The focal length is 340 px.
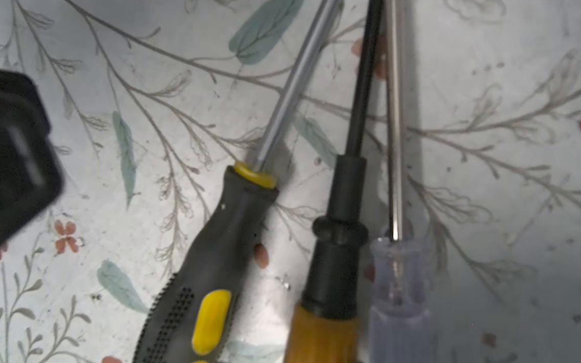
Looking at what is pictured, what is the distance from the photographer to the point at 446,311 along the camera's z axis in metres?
0.100

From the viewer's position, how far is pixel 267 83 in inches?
4.45

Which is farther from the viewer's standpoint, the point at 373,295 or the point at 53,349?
the point at 53,349

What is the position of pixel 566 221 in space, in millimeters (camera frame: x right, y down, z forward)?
(71, 10, 89)

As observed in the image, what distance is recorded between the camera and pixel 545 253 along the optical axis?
0.298 ft

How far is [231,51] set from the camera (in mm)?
116

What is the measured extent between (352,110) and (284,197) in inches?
1.33

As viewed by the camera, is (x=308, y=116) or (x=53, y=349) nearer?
(x=308, y=116)

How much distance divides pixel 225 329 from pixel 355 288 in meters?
0.044

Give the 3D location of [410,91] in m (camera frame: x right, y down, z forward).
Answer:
(0.034, -0.024, 0.099)

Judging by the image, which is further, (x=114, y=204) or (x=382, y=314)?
(x=114, y=204)

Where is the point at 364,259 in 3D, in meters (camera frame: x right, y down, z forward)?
(0.023, 0.023, 0.106)

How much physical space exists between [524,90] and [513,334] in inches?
2.43

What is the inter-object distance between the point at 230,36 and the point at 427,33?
2.44 inches

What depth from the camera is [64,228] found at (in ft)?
0.481

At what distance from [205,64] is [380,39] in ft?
0.193

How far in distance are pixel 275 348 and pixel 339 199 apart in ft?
0.187

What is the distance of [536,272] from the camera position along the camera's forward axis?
92 mm

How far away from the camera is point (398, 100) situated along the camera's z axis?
97 mm

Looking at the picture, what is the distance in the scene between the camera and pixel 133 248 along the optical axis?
0.135 m

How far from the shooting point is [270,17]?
0.111 metres

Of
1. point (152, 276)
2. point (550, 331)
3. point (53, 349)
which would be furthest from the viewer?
point (53, 349)

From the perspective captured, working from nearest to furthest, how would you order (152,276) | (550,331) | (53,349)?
(550,331), (152,276), (53,349)
